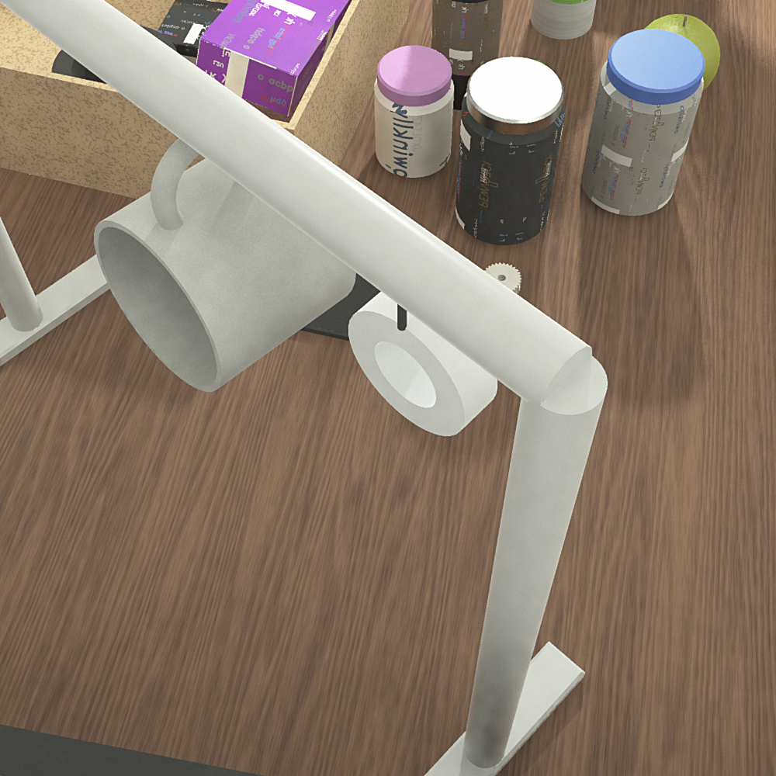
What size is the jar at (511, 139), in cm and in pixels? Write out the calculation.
Physical size ≈ 14.8 cm
Edge pixels: (505, 244), (516, 57)
Size in pixels = sqrt((516 - 505)^2 + (244 - 57)^2) = 187 px
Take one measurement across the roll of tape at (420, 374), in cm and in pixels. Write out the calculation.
Physical size ≈ 6.1 cm
Edge pixels: (349, 321), (475, 416)
Size in pixels = sqrt((475 - 349)^2 + (416 - 321)^2) = 158 px
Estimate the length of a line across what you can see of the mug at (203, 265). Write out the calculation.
Physical size ≈ 8.5 cm
Edge pixels: (134, 201), (283, 340)
Size in pixels = sqrt((283 - 134)^2 + (340 - 201)^2) = 204 px
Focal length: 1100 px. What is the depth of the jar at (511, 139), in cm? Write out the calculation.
Depth = focal length * physical size / size in pixels = 1100 * 14.8 / 187 = 87.1 cm
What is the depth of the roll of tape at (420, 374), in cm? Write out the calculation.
Depth = focal length * physical size / size in pixels = 1100 * 6.1 / 158 = 42.5 cm
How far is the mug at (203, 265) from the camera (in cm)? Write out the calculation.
Depth = focal length * physical size / size in pixels = 1100 * 8.5 / 204 = 45.8 cm
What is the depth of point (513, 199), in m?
0.859
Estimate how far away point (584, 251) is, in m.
0.907
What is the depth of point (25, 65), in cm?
103.6
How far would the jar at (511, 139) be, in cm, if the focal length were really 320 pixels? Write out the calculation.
Depth = focal length * physical size / size in pixels = 320 * 14.8 / 187 = 25.3 cm
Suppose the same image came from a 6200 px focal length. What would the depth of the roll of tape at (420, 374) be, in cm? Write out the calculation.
Depth = focal length * physical size / size in pixels = 6200 * 6.1 / 158 = 239.4 cm
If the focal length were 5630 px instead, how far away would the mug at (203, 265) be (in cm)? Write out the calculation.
Depth = focal length * physical size / size in pixels = 5630 * 8.5 / 204 = 234.6 cm
